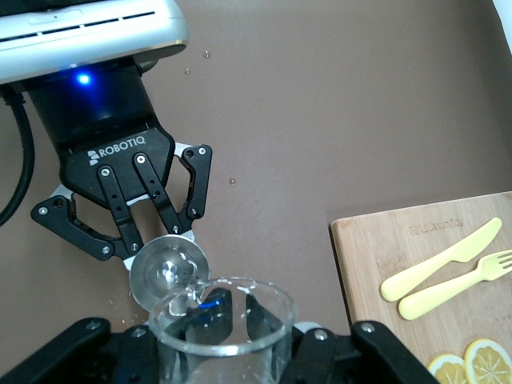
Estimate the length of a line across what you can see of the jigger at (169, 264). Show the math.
Physical size ≈ 4.8 cm
Edge pixels: (130, 288), (199, 247)
Size in pixels = sqrt((199 - 130)^2 + (288 - 247)^2) = 80 px
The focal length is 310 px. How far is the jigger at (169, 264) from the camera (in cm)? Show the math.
Distance = focal length * physical size / size in pixels = 310 * 4.8 / 80 = 18.6 cm
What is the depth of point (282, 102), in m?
0.378
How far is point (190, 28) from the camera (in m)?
0.385
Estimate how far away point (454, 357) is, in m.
0.311
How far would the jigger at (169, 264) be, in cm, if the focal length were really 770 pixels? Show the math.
Distance = focal length * physical size / size in pixels = 770 * 4.8 / 80 = 46.2 cm
